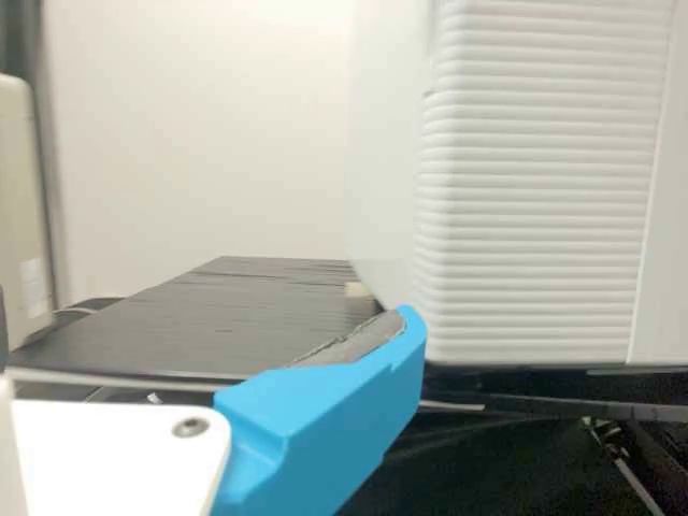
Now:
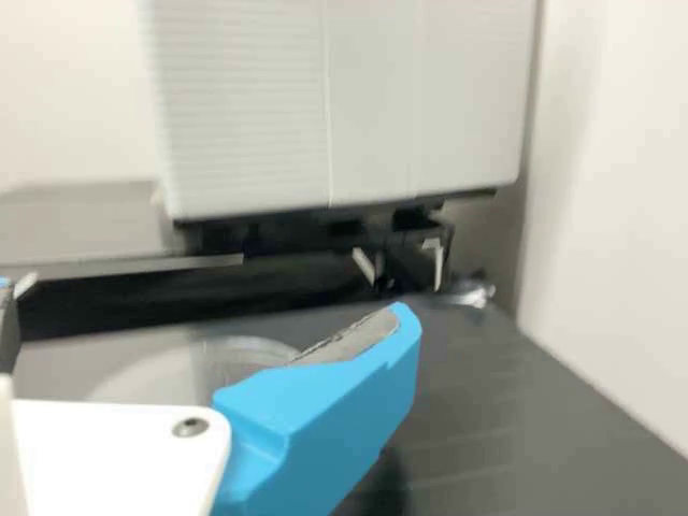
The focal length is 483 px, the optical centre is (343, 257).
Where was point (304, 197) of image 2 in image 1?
[594, 355]
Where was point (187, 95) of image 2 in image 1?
[474, 225]
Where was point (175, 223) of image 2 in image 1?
[425, 365]
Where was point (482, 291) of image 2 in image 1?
out of view
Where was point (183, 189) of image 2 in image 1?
[447, 332]
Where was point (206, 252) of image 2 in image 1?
[440, 391]
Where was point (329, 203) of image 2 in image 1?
[625, 362]
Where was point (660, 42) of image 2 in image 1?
out of view
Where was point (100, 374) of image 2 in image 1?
out of view
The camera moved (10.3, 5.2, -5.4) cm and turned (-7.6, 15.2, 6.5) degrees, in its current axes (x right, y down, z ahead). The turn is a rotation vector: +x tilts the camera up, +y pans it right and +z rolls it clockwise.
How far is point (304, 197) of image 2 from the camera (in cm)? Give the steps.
In image 1: (594, 355)
Lens distortion: small
Corrected for the turn = (594, 355) rotated by (7.6, -15.2, -6.5) degrees = (451, 264)
Parallax in x = 451 - 304 = 147 px
Pixels from centre = 451 - 343 = 108 px
Depth = (focal length × move right - pixels from centre × move ahead) / parallax = (483 × 10.3 - 108 × (-5.4)) / 147 = (4974.9 - (-583.2)) / 147 = 5558.1 / 147 = 37.8 cm
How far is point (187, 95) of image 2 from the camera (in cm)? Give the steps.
In image 1: (474, 225)
Lens distortion: small
Corrected for the turn = (474, 225) rotated by (7.6, -15.2, -6.5) degrees = (336, 154)
Parallax in x = 336 - 187 = 149 px
Pixels from centre = 336 - 343 = -7 px
Depth = (focal length × move right - pixels from centre × move ahead) / parallax = (483 × 10.3 - (-7) × (-5.4)) / 149 = (4974.9 - 37.8) / 149 = 4937.1 / 149 = 33.1 cm
